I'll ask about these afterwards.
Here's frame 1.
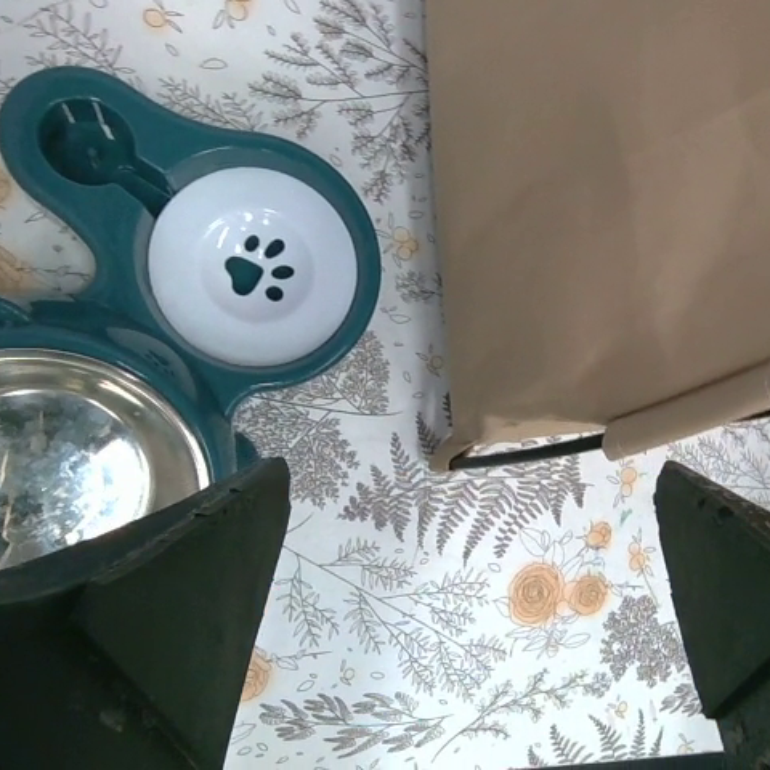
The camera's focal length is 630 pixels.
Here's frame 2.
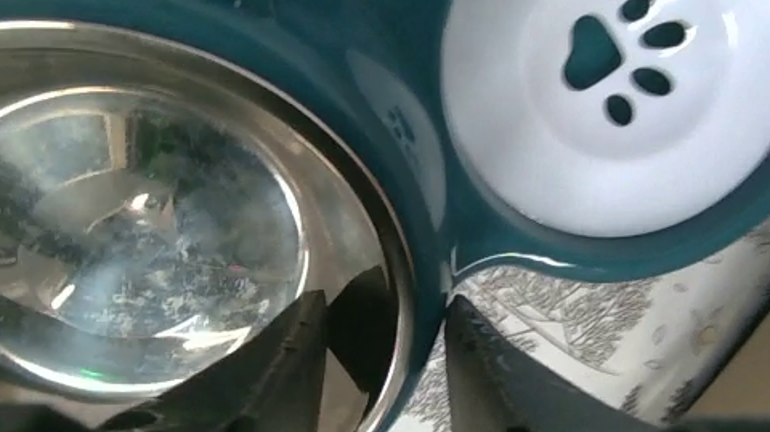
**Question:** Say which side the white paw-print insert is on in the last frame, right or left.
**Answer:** Right.

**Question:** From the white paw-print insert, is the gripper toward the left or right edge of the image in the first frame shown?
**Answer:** Right.

